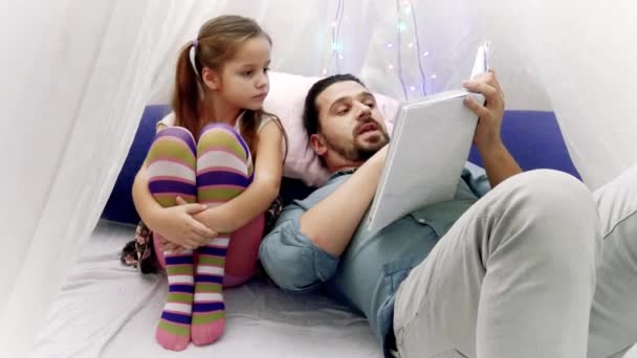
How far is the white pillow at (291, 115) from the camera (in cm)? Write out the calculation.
Endpoints: (262, 106), (398, 106)
Actual size ≈ 31.2 cm
Size in pixels = 398 - 262 = 136 px
Focal length ≈ 580 px
Depth = focal length · actual size / size in pixels = 580 · 31.2 / 136 = 133.1 cm
